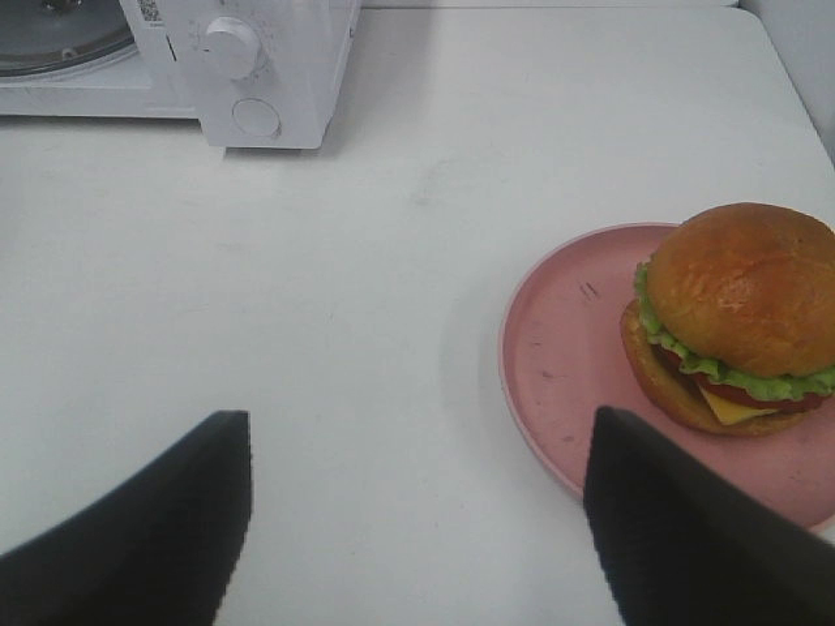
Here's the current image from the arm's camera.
Q1. What distance is the shallow pink plate @ <560, 352> from the robot's fingertips?
A. 446 mm
B. 282 mm
A1. B

